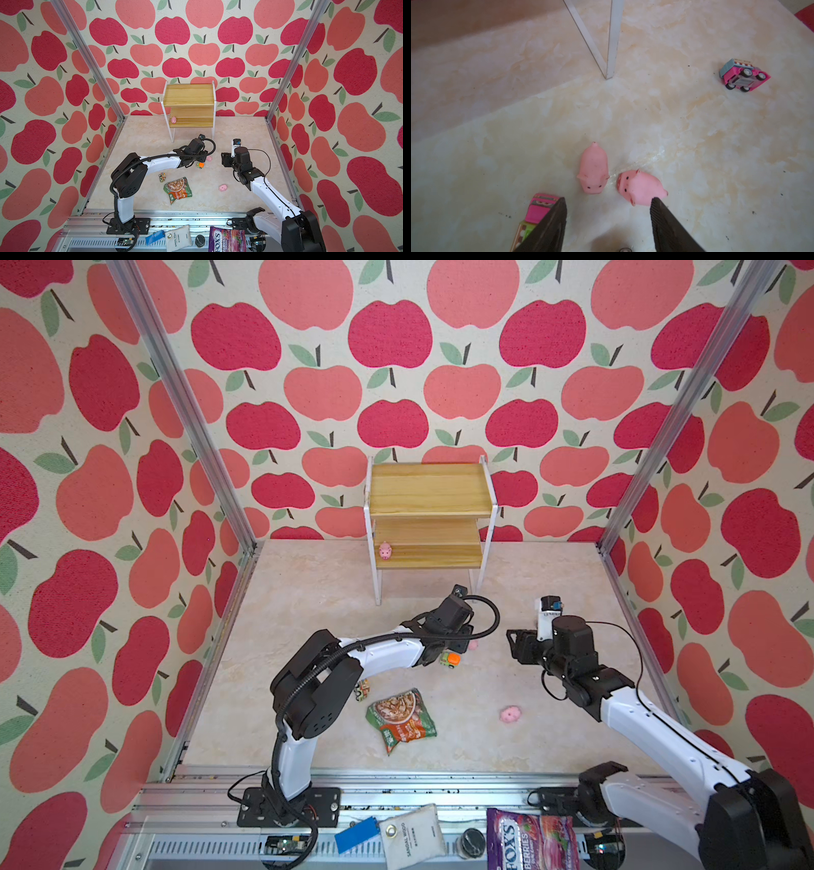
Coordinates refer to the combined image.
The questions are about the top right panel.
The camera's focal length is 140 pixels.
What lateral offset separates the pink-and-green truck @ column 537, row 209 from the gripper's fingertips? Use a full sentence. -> The lateral move that lines the hand up with the pink-and-green truck @ column 537, row 209 is 0.064 metres left.
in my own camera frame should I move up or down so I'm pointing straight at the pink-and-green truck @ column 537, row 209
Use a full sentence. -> For the jaws to point directly at the pink-and-green truck @ column 537, row 209, the camera frame direction is down.
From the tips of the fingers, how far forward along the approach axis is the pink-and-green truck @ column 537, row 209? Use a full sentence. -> The forward distance from the fingertips along the gripper's axis to the pink-and-green truck @ column 537, row 209 is 0.021 metres.
